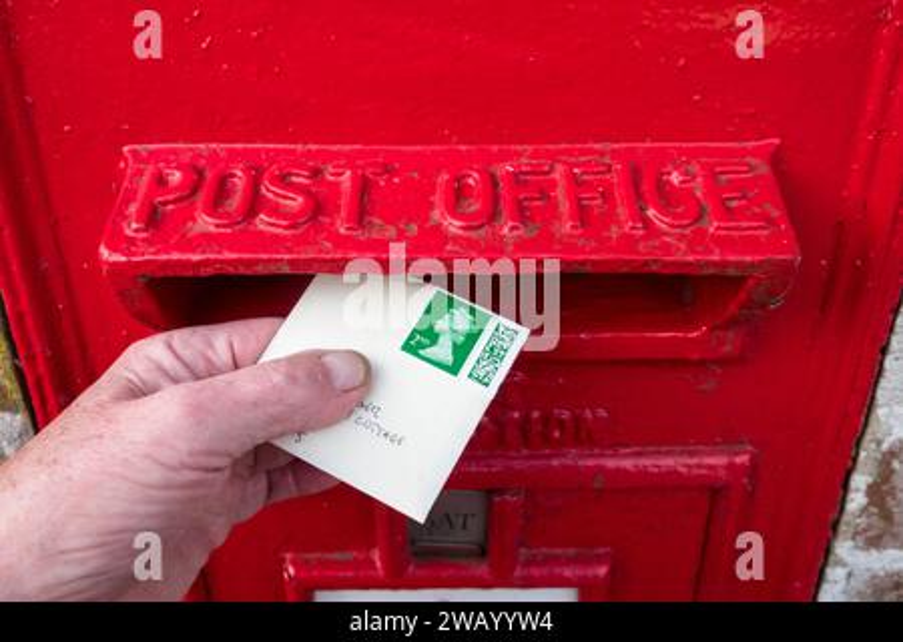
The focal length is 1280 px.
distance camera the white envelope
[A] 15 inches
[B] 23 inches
B
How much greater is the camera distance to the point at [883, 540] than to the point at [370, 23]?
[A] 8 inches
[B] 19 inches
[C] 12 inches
A
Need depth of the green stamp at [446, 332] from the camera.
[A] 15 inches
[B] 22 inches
B
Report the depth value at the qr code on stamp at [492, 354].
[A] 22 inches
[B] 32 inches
A
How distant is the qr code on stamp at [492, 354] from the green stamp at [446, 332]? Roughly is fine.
1 inch
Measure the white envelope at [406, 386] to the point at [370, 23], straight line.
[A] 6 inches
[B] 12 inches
A
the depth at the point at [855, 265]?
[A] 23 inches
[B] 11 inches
A
